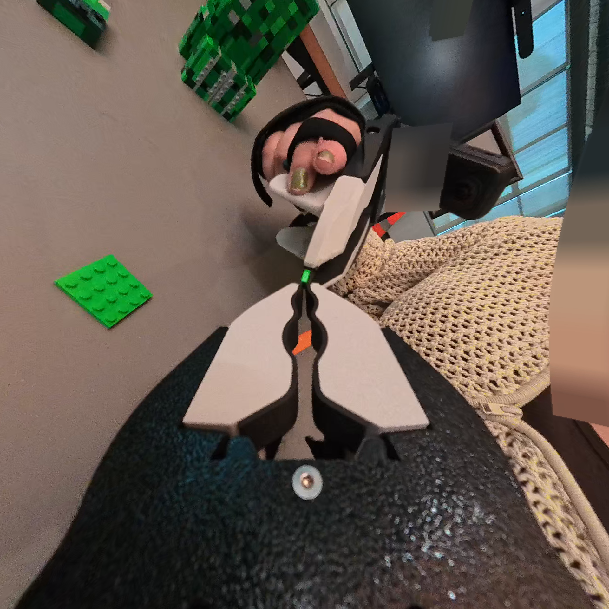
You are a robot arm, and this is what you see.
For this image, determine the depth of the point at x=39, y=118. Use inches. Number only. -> 5.9
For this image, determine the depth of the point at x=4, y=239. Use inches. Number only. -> 4.6
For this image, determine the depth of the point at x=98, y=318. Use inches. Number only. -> 5.3
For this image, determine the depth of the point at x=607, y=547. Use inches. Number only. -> 5.4
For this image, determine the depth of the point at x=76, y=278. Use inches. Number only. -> 5.2
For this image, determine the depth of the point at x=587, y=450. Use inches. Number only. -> 7.0
